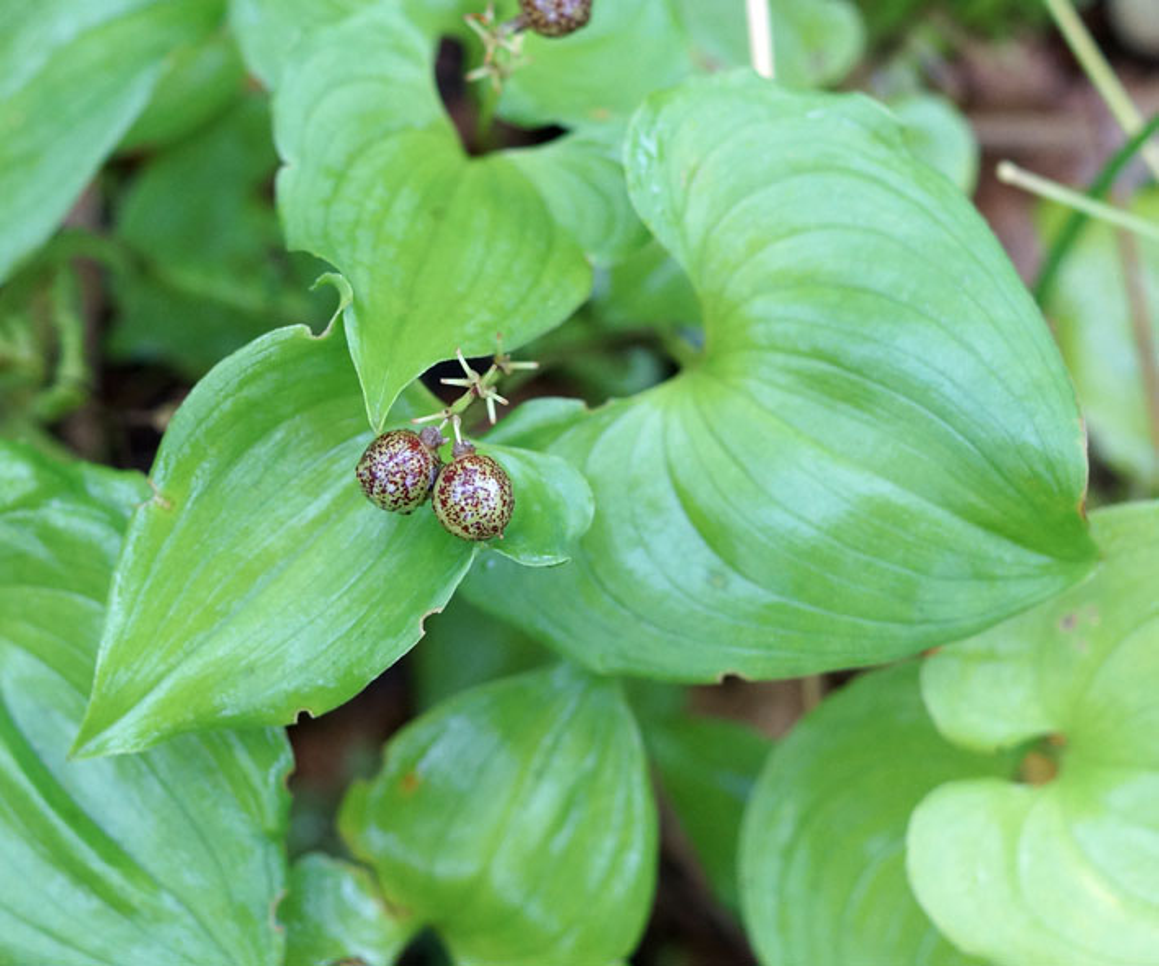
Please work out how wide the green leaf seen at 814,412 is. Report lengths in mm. 51
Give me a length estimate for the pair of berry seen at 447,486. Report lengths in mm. 12
